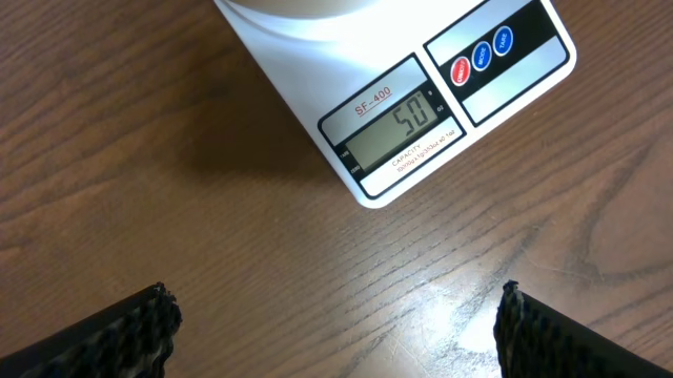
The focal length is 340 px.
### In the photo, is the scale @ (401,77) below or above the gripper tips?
above

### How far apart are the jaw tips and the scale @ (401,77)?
around 14.0 centimeters

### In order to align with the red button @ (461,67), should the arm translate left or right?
right

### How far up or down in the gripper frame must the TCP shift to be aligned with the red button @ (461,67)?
up 5.0 centimeters

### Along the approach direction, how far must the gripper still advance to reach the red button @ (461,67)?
around 13.1 centimeters

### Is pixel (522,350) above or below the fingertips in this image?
below

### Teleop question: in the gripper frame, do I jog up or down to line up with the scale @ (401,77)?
up

